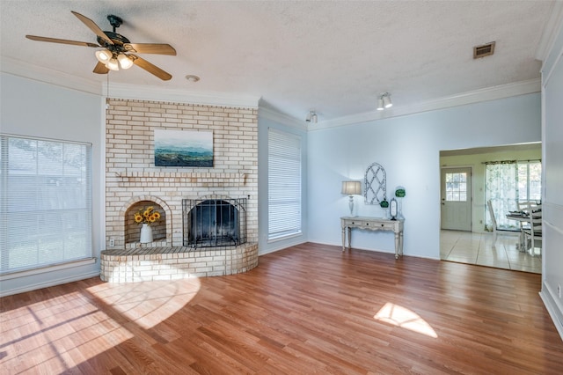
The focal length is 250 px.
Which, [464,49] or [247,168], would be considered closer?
[464,49]

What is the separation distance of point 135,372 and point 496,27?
4.44m

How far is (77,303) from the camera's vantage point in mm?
2965

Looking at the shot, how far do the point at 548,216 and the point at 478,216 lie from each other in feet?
19.6

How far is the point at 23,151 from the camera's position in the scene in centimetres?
329

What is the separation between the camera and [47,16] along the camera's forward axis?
239cm

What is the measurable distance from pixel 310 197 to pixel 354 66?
3.52 metres

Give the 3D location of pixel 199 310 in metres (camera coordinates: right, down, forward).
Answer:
(-0.90, 1.34, 2.77)

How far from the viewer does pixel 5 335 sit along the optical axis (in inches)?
91.2

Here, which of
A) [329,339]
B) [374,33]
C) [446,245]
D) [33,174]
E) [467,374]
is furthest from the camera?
[446,245]

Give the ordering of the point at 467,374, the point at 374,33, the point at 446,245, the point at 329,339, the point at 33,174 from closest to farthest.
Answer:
the point at 467,374 → the point at 329,339 → the point at 374,33 → the point at 33,174 → the point at 446,245

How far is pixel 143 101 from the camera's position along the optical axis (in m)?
4.11

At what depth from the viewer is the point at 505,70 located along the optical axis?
11.6ft

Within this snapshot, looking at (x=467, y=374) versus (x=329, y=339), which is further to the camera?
(x=329, y=339)

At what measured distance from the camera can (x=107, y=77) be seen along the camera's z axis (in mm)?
3732

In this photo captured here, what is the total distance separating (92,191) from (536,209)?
26.9 feet

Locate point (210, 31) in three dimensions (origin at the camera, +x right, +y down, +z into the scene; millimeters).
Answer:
(-730, -1610, 2613)

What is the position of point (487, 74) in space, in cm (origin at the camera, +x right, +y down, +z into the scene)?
(296, -162, 363)

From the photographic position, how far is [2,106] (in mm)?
3129

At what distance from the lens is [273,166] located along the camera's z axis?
548 centimetres

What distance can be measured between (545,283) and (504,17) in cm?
294

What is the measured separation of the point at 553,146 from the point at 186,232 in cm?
484
